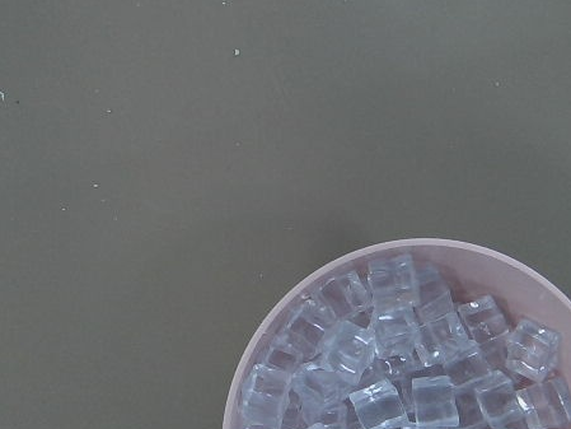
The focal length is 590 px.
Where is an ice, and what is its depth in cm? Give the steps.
Position in the image: (533, 343)
Edge pixels: (522, 375), (543, 325)
Apparent span = sqrt((543 - 522)**2 + (375 - 325)**2) = 54 px
True span ~ 3.0 cm
Depth = focal length * true span / apparent span = 590 * 3.0 / 54 = 32.8 cm
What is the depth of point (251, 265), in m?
0.380
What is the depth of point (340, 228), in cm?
38.6
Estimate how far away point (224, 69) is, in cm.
39.0
